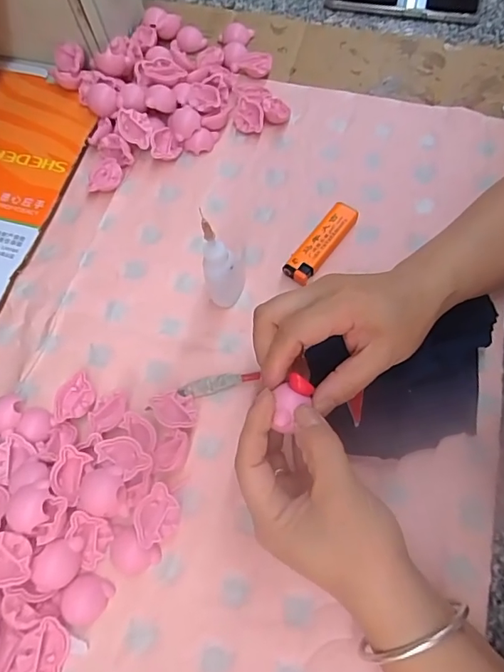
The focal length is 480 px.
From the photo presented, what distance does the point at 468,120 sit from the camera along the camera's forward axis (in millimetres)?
435

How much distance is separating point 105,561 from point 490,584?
246 mm

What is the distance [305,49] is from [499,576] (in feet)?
1.61

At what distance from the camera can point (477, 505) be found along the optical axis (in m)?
0.33

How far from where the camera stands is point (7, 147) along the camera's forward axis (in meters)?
0.44

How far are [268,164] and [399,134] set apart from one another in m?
0.13

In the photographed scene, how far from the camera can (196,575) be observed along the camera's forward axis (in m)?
0.31

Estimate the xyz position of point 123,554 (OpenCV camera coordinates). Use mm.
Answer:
(-83, 141, 317)

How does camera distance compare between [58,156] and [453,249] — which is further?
[58,156]

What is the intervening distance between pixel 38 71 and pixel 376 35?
34.7 centimetres

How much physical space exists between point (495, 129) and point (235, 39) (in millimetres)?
271

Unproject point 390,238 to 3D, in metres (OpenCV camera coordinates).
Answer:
(0.118, -0.083, 0.400)

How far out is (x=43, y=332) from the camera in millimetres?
383

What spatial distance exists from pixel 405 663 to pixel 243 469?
119mm

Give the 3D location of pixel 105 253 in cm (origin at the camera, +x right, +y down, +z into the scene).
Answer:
(-12.4, -7.0, 40.5)

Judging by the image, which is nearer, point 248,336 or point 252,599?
point 252,599

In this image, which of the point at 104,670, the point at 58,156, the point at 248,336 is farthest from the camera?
the point at 58,156

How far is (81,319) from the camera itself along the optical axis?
0.39m

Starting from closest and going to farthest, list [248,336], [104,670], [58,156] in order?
1. [104,670]
2. [248,336]
3. [58,156]

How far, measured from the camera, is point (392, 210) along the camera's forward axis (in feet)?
1.34

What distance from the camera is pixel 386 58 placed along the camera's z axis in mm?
472

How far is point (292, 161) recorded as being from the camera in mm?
432
